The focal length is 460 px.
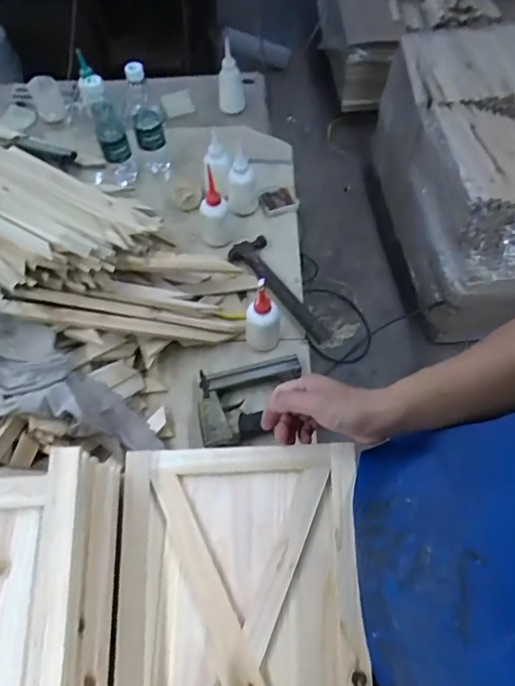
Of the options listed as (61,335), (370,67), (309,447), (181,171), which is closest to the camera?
(309,447)

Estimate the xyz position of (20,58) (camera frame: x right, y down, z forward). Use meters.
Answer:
(-1.082, -1.297, 2.099)

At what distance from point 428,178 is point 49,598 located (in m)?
1.337

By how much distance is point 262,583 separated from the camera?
46.0cm

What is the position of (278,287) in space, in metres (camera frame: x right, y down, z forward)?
(0.040, -0.104, 0.864)

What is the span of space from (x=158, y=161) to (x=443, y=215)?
0.764 meters

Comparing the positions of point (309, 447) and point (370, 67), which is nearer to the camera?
point (309, 447)

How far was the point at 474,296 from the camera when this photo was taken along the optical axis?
130.3 centimetres

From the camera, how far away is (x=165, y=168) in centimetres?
106.7

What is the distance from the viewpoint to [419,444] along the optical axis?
0.484 meters

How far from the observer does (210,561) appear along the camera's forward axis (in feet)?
1.543

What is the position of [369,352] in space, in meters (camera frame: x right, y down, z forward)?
(0.370, 0.033, 1.529)

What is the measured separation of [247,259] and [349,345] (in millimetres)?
755

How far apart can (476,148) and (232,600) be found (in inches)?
51.85

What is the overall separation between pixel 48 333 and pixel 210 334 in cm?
25.8

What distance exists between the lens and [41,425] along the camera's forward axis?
648 mm

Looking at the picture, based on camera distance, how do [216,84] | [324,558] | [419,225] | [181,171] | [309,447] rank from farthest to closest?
[419,225] → [216,84] → [181,171] → [309,447] → [324,558]

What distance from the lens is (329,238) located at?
1.807m

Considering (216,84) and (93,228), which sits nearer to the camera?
(93,228)

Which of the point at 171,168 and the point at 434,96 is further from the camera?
the point at 434,96

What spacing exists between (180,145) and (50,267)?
19.12 inches

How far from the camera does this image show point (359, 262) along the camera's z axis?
5.819 ft

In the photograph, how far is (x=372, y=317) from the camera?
1576mm
